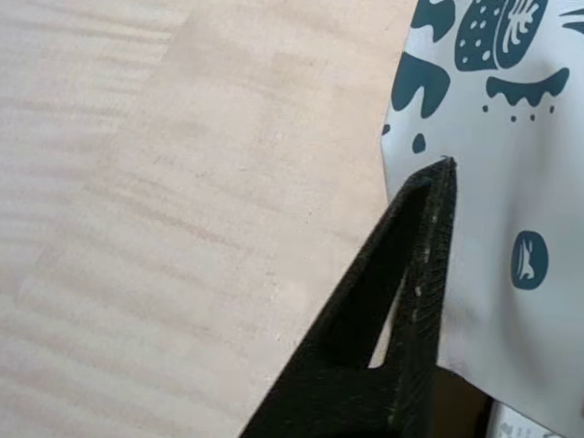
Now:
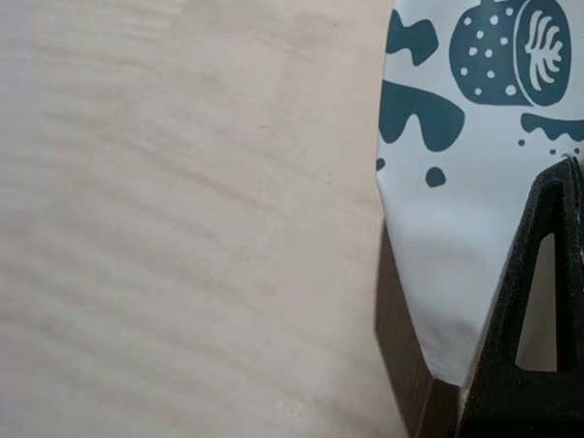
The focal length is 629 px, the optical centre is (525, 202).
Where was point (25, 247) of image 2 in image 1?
[14, 300]
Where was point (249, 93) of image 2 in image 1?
[228, 136]
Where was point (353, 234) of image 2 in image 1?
[332, 271]
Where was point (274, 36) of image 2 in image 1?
[252, 79]
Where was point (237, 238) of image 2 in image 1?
[219, 281]
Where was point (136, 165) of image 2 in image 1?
[120, 214]
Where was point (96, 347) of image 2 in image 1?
[84, 395]
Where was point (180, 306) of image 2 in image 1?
[165, 350]
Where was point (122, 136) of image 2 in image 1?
[106, 186]
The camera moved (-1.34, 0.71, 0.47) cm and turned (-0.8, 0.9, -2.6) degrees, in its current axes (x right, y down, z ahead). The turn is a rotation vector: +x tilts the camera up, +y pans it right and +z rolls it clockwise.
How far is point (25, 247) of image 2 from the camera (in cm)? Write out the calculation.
Match in image 1: (14, 300)
Lens distortion: small
Corrected for the turn = (14, 300) rotated by (0.8, -0.9, 2.6) degrees = (-5, 269)
Disparity in x = -5 - 25 = -30 px
Pixels from centre = -5 - 525 = -530 px
Depth = (focal length · move right - pixels from centre · move ahead) / disparity = (629 · (-1.34) - (-530) · 0.47) / (-30) = (-842.86 - (-249.1)) / (-30) = -593.76 / (-30) = 19.8 cm
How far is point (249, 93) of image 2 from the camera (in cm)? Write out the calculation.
Match in image 1: (228, 136)
Lens distortion: small
Corrected for the turn = (228, 136) rotated by (0.8, -0.9, 2.6) degrees = (219, 113)
Disparity in x = 219 - 249 = -30 px
Pixels from centre = 219 - 525 = -306 px
Depth = (focal length · move right - pixels from centre · move ahead) / disparity = (629 · (-1.34) - (-306) · 0.47) / (-30) = (-842.86 - (-143.82)) / (-30) = -699.04 / (-30) = 23.3 cm
